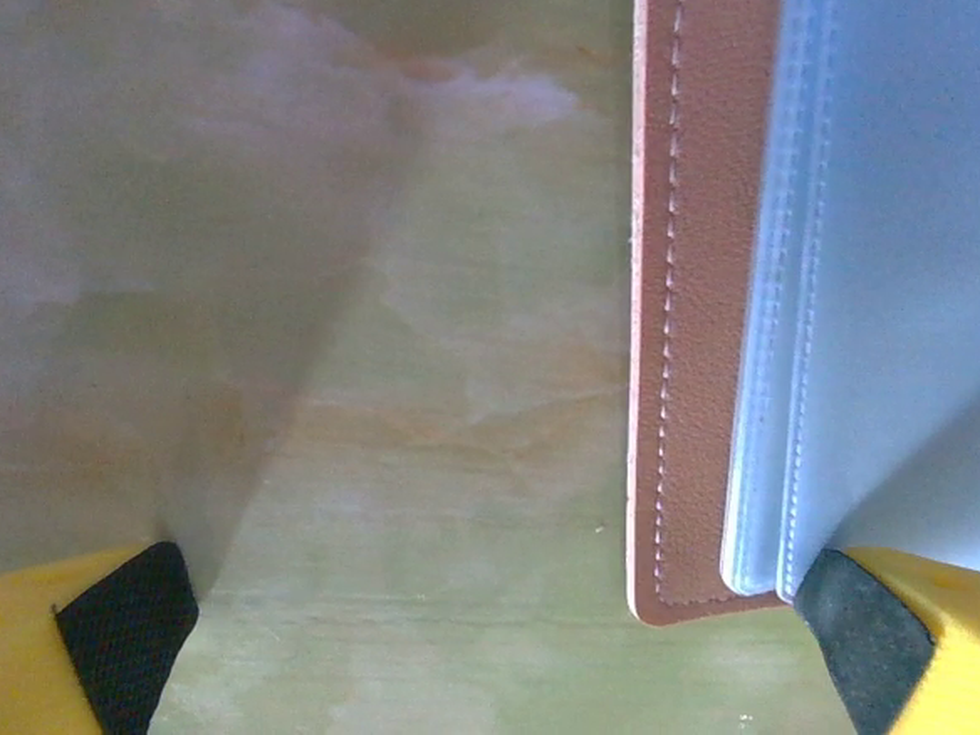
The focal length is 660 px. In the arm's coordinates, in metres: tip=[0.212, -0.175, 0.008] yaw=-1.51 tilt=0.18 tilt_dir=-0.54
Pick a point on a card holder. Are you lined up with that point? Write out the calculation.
Card holder: at (881, 432)
Where the gripper would land: (499, 537)
Gap right in the image ≈ 0.046 m
Gap up in the image ≈ 0.021 m
Image right, in the arm's axes = (cos(yaw), sin(yaw)) = (cos(-1.51), sin(-1.51)) = (0.061, -0.998)
Image up, in the arm's axes = (-sin(yaw), cos(yaw)) = (0.998, 0.061)
Move = gap right · image right + gap up · image up = 0.046 · (0.061, -0.998) + 0.021 · (0.998, 0.061) = (0.024, -0.045) m
New position = tip + move = (0.212, -0.175) + (0.024, -0.045) = (0.236, -0.220) m
Length of the move = √(0.024² + (-0.045)²) = 0.051 m
Lined up (within 0.02 m)? 0.051 ≥ 0.02, so no
